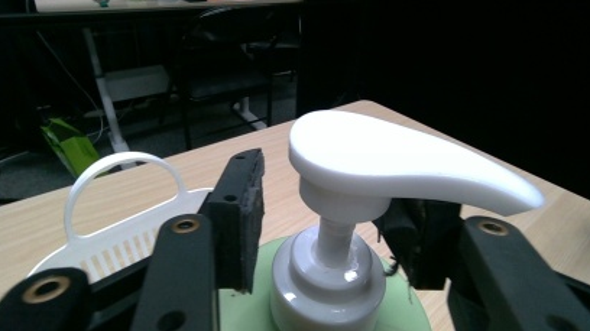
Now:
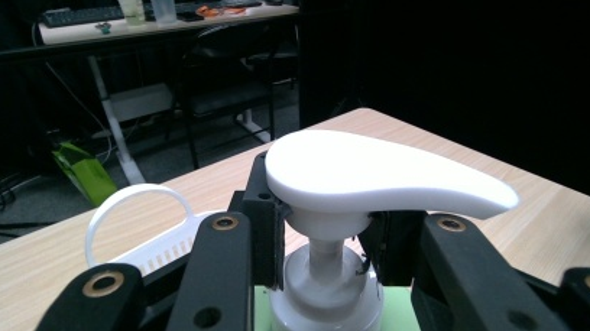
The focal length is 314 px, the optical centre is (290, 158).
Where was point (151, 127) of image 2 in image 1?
[145, 110]
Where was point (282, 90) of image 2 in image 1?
[281, 82]
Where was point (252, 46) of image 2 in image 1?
[254, 33]
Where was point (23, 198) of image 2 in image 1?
[8, 174]
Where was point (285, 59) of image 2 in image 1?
[286, 51]
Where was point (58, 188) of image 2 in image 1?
[46, 165]
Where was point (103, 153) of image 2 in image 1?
[94, 133]
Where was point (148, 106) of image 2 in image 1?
[143, 87]
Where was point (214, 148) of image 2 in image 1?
[209, 135]
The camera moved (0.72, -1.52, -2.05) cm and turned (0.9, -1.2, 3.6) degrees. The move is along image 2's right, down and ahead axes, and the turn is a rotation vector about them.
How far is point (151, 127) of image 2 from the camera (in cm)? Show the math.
Same point in image 1: (145, 110)
Lens distortion: small
Without the rotation = (145, 110) rotated by (-0.9, 1.2, -3.6) degrees = (151, 124)
Disparity in y = 124 - 127 = -3 px, too small to triangulate
Depth by eye ≈ 196.6 cm
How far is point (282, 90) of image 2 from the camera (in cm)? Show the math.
Same point in image 1: (281, 82)
Lens distortion: small
Without the rotation = (281, 82) rotated by (-0.9, 1.2, -3.6) degrees = (283, 88)
Disparity in y = 88 - 90 = -2 px, too small to triangulate
Depth by eye ≈ 253.9 cm
